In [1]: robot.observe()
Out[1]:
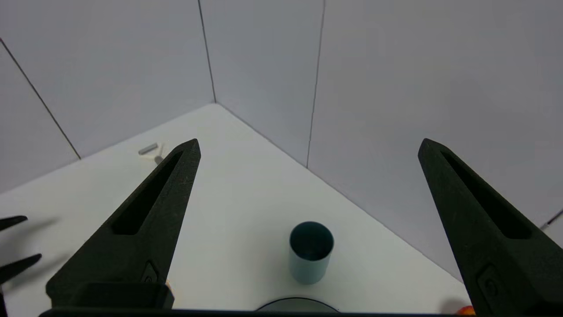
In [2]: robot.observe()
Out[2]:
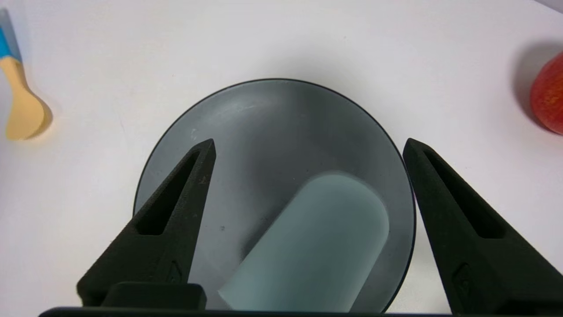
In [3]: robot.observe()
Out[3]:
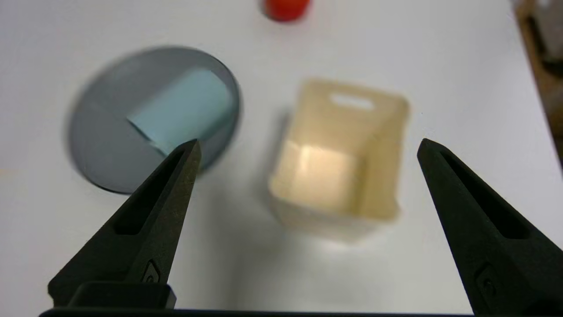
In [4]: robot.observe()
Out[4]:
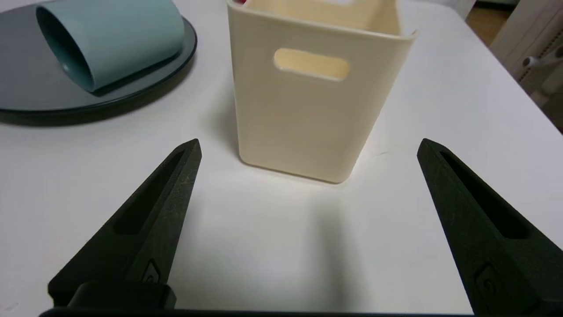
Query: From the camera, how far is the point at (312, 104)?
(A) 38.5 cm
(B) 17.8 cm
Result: B
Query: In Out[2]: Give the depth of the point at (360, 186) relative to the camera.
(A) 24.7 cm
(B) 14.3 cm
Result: A
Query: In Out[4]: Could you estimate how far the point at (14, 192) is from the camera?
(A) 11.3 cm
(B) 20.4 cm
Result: B
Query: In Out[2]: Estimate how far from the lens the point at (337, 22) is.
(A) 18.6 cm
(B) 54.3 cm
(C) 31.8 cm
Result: C
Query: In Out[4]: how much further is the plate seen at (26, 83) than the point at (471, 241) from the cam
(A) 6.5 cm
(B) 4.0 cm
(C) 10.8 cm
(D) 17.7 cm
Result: D
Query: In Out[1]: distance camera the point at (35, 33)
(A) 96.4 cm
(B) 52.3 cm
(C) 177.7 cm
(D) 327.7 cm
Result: B
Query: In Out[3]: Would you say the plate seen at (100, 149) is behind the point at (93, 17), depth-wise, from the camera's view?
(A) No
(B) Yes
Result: A
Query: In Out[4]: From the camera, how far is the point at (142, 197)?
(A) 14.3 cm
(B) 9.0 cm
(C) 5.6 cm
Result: B
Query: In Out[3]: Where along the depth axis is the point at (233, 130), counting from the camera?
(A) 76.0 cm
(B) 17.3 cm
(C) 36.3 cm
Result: C
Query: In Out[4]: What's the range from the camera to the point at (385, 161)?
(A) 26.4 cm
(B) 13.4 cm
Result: A
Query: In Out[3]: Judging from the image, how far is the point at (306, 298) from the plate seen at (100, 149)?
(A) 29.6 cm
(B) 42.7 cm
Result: A
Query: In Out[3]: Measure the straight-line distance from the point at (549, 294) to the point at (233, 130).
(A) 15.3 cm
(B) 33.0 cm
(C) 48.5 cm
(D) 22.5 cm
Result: B
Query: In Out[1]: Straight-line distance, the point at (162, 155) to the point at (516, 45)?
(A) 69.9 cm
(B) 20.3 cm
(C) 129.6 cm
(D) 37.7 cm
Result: A
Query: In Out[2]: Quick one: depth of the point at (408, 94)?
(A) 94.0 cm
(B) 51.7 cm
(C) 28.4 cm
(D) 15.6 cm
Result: C
